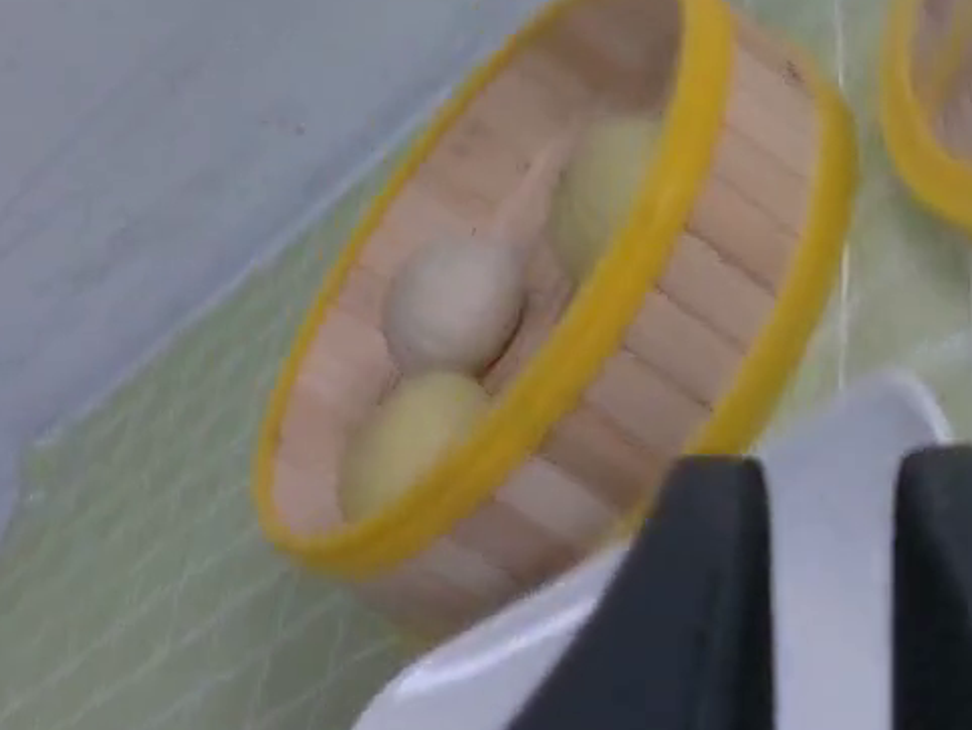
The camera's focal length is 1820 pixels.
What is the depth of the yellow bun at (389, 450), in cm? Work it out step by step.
Real size ~ 5.1 cm
Edge pixels: (339, 498), (466, 377)
Size in the image = sqrt((466 - 339)**2 + (498 - 377)**2) = 175 px
Distance from the camera = focal length * real size / size in the image = 1820 * 5.1 / 175 = 53.0 cm
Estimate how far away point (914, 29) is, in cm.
50.4
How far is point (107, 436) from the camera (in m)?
0.959
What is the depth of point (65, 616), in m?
0.842
